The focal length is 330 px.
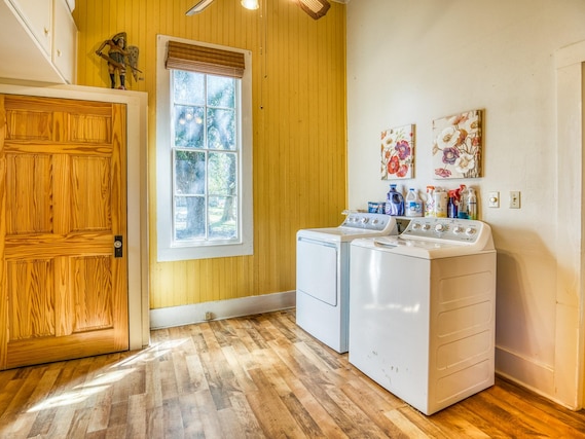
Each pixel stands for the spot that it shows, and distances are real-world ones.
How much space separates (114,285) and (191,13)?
1995 mm

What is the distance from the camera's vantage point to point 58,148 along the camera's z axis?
2307mm

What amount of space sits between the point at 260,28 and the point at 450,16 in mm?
1776

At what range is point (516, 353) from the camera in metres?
2.28

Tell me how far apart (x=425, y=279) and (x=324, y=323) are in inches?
44.7

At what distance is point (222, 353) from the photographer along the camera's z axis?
2.59 meters

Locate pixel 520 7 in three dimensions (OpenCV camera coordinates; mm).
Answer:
(1444, -1344, 2189)

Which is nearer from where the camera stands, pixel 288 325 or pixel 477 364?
pixel 477 364

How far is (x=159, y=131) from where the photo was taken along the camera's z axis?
2986mm

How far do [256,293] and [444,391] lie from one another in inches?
78.5

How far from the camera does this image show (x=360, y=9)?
142 inches

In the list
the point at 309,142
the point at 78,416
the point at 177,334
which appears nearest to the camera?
the point at 78,416

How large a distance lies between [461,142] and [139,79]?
271 cm

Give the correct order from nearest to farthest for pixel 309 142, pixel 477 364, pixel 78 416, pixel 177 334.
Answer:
pixel 78 416, pixel 477 364, pixel 177 334, pixel 309 142

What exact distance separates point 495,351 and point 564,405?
44 centimetres

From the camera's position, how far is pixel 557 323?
81.3 inches

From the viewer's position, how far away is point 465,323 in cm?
204

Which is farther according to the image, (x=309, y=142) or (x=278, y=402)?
(x=309, y=142)

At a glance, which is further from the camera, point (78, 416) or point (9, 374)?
point (9, 374)

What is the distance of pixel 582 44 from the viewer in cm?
189

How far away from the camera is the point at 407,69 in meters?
3.03

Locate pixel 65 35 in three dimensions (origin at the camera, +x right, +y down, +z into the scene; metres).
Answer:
(-1.61, -1.31, 2.31)

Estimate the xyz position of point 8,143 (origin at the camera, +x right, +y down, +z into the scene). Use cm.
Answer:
(-193, -52, 219)
